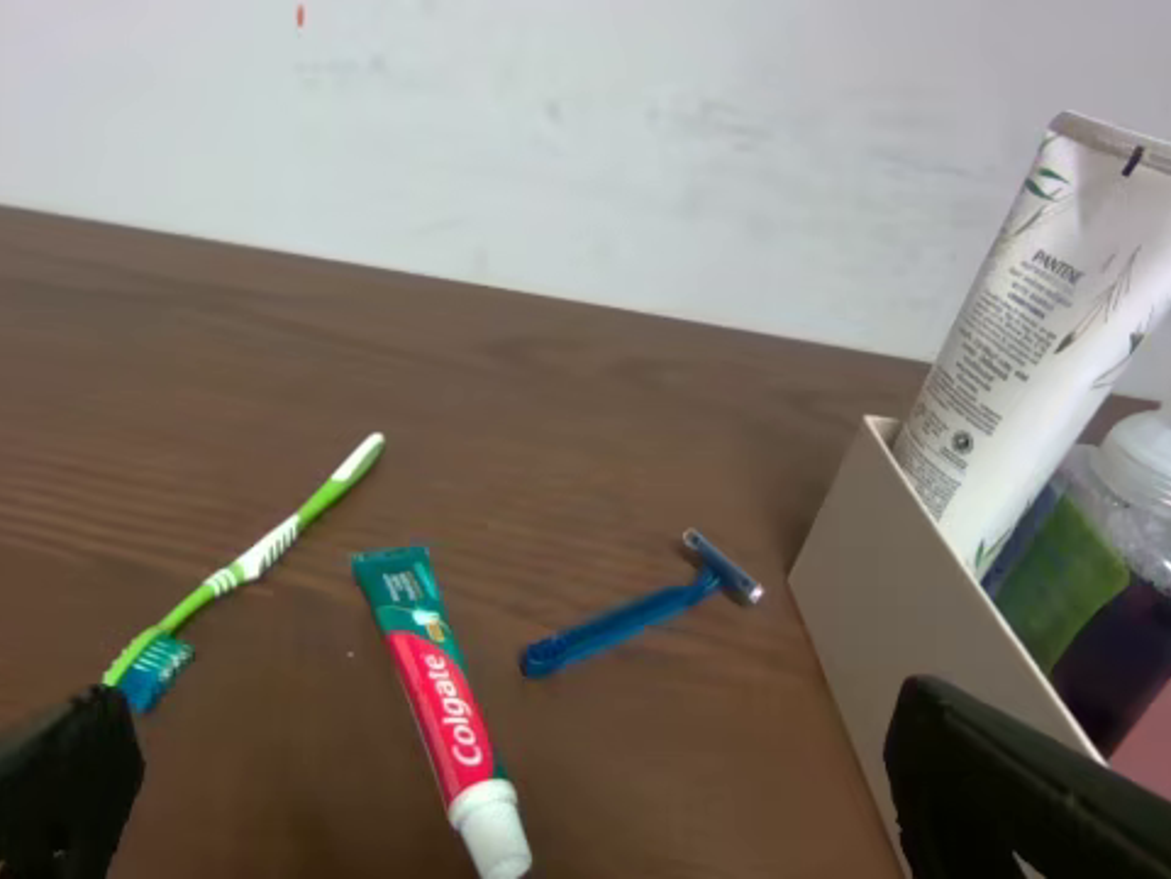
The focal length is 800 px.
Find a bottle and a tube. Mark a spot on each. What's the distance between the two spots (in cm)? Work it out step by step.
Bottle: at (1130, 582), depth: about 25.2 cm
Tube: at (393, 572), depth: about 32.4 cm
Offset in the image plane: about 24.6 cm
Depth offset = 32.4 - 25.2 = 7.2 cm
Total distance = sqrt(offset in the image plane^2 + depth offset^2) = sqrt(24.6^2 + 7.2^2) = 25.6 cm
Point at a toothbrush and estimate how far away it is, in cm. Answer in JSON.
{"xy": [154, 658], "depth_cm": 27.7}
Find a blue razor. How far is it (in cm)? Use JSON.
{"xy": [615, 626], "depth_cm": 32.4}
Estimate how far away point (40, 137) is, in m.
0.583
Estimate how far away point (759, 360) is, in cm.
56.8
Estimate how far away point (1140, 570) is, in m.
0.251
